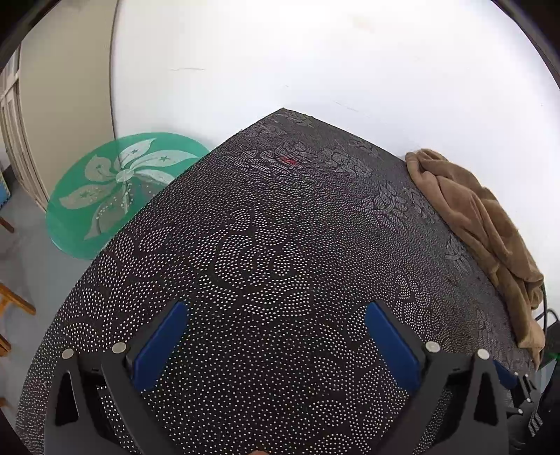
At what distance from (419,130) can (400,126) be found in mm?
50

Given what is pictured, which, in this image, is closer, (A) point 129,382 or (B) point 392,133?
(A) point 129,382

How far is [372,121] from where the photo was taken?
394mm

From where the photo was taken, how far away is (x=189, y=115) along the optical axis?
1.576ft

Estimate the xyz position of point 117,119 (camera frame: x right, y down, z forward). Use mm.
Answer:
(-555, -408, 513)

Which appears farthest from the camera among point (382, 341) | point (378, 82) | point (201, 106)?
point (201, 106)

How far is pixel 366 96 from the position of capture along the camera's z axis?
1.175 feet

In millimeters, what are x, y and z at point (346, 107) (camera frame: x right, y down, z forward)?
(152, -278, 390)

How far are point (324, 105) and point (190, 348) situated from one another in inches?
18.98

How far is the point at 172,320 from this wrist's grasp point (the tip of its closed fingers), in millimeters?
64

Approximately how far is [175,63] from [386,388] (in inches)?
27.07

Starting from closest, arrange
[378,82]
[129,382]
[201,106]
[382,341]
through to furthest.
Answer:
[129,382] → [382,341] → [378,82] → [201,106]

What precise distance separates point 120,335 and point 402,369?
144 millimetres

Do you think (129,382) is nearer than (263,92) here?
Yes

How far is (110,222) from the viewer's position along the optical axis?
0.933 feet

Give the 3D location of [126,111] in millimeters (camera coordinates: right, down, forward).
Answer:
(-488, -408, 486)

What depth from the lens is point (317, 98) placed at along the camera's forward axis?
0.39 metres

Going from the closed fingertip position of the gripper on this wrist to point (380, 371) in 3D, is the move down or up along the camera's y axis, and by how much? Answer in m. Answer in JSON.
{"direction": "down", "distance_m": 0.055}

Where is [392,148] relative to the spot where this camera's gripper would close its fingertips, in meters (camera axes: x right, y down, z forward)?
(0.269, -0.240, 0.290)

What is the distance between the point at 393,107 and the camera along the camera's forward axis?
1.162ft

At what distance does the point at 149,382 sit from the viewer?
6.1 cm

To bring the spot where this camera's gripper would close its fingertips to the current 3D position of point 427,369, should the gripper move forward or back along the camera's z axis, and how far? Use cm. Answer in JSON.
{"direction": "back", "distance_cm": 7.6}

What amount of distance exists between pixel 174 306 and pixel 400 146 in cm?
52.2

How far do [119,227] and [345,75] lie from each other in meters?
0.51

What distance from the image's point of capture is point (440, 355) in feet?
0.19

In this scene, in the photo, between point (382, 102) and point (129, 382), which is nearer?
point (129, 382)

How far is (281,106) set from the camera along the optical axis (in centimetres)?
42.5
